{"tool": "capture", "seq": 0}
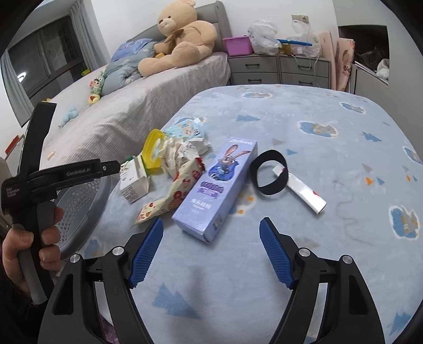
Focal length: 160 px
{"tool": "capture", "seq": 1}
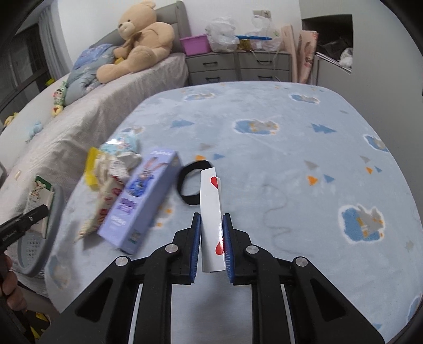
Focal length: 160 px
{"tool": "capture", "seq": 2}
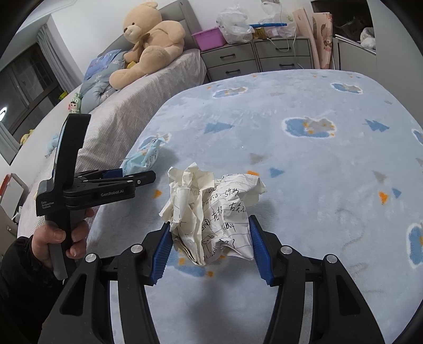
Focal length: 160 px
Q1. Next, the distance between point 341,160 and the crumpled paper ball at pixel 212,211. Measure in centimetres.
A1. 17.4 centimeters.

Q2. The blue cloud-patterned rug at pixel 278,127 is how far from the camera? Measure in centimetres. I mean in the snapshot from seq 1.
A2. 27.6 centimeters.

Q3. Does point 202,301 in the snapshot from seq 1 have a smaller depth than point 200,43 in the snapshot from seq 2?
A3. Yep.

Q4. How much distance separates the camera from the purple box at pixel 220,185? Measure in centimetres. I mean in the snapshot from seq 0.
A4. 18.5 centimeters.

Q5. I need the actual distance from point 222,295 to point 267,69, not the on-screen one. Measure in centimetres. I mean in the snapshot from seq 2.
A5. 147.8 centimeters.

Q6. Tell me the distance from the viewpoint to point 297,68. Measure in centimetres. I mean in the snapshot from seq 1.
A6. 102.9 centimeters.

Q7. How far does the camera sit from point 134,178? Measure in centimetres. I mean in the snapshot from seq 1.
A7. 20.1 centimeters.

